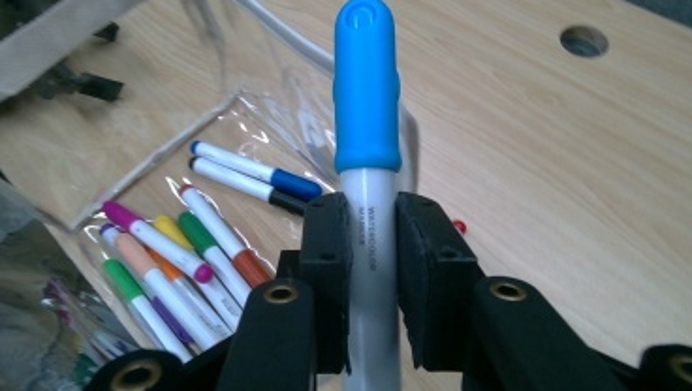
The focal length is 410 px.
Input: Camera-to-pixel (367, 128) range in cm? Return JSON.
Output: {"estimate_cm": 10.8}
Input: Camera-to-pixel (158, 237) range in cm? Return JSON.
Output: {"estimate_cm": 33.1}
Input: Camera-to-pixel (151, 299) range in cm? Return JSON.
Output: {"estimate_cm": 31.6}
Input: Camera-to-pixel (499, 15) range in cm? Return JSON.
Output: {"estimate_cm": 46.6}
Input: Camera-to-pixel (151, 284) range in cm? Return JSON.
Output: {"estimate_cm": 31.6}
